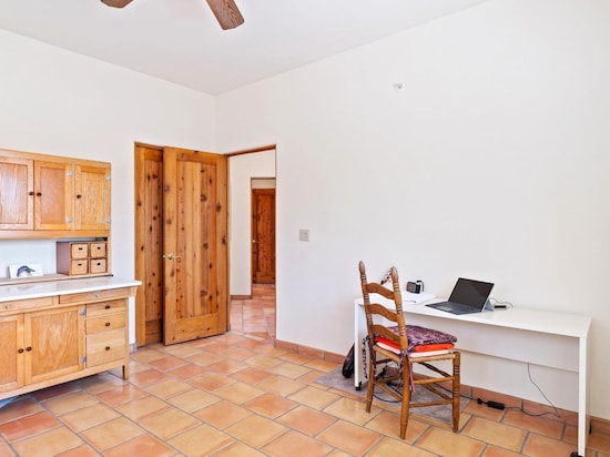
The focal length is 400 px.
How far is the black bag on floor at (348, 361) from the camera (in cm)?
339.3
